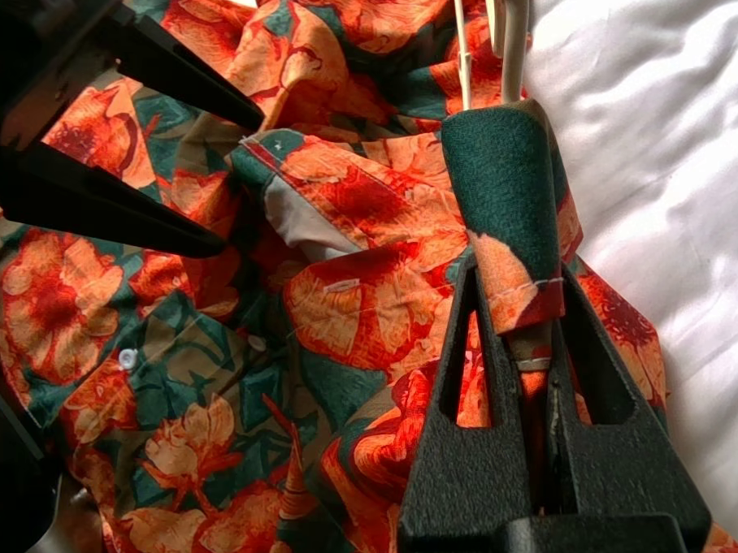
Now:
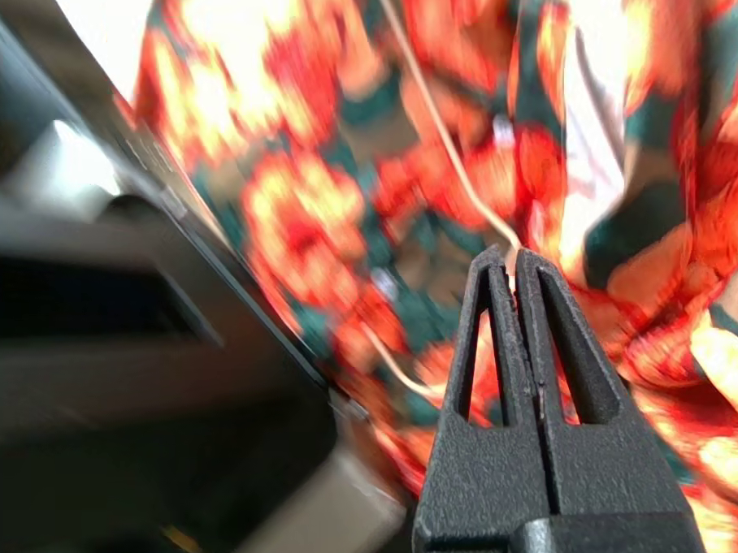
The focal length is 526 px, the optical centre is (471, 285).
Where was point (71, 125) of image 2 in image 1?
out of view
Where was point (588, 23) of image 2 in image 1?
hidden
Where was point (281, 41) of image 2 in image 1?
[75, 137]
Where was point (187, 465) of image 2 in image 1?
out of view
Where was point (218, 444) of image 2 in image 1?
out of view
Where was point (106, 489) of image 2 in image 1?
out of view
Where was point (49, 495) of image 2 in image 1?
out of view
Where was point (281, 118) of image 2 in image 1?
hidden
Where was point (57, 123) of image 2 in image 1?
out of view
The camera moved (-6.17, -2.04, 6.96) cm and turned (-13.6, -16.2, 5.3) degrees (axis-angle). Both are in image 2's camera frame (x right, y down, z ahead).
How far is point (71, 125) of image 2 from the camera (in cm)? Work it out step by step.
In image 1: out of view, so can't triangulate
Depth by eye ≈ 40.5 cm
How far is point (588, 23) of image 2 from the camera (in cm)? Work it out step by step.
In image 1: hidden, so can't triangulate
Depth by eye ≈ 22.6 cm
